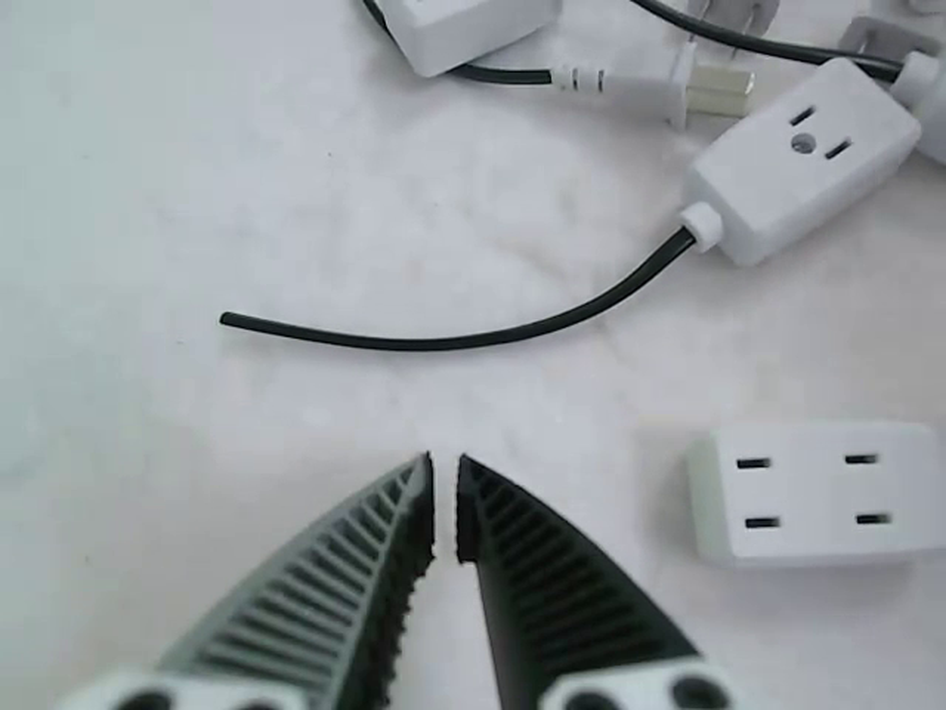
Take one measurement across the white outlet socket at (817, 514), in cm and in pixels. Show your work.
Physical span ≈ 2.9 cm
Edge pixels: (814, 422), (819, 565)
Span in pixels = √((819 − 814)² + (565 − 422)²) = 143 px
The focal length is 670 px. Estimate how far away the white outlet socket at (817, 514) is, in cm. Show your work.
Distance = focal length × physical span ÷ span in pixels = 670 × 2.9 ÷ 143 = 13.6 cm
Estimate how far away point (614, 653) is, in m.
0.081
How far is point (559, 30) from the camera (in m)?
0.195
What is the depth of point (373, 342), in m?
0.174
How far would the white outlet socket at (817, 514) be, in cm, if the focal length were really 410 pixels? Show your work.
Distance = focal length × physical span ÷ span in pixels = 410 × 2.9 ÷ 143 = 8.3 cm
